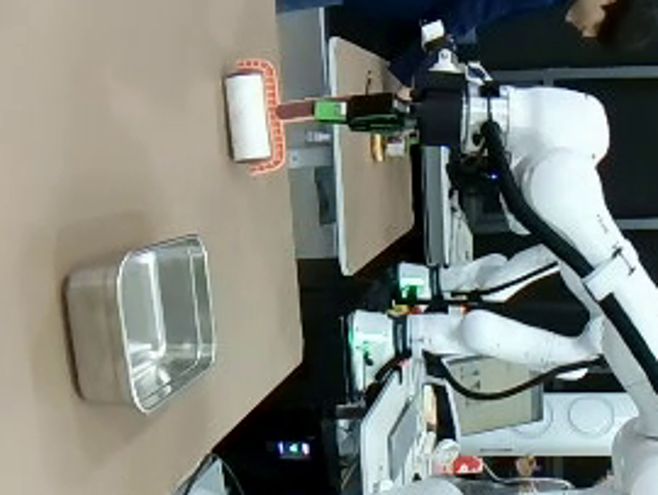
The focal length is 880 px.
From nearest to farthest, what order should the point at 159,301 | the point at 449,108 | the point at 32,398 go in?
the point at 32,398
the point at 159,301
the point at 449,108

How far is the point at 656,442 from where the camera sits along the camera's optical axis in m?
0.992

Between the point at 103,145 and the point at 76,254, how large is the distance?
109 mm

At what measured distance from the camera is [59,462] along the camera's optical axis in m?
0.640

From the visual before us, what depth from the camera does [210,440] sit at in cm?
93.5

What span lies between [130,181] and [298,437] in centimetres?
207.9

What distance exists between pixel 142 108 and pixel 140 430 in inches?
11.77

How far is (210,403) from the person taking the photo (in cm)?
95.2

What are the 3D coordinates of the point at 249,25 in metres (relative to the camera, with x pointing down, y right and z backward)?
(-0.293, -0.107, -1.143)

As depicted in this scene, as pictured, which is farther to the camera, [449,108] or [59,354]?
[449,108]

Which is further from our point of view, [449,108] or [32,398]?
[449,108]

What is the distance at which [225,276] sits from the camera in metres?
1.026

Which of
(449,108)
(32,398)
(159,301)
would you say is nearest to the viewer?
(32,398)

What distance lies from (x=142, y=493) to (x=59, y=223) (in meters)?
0.260

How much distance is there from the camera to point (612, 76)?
162.90 inches

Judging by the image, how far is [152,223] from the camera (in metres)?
0.834

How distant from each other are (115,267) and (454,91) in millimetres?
515

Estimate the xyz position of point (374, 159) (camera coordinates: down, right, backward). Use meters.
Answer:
(-0.250, 0.125, -2.500)

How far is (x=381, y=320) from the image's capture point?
7.552 feet

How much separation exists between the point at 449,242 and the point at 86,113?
142.86 inches

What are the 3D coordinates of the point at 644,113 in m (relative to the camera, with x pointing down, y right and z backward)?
(-0.688, 1.536, -4.148)

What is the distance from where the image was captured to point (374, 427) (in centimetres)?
237.9
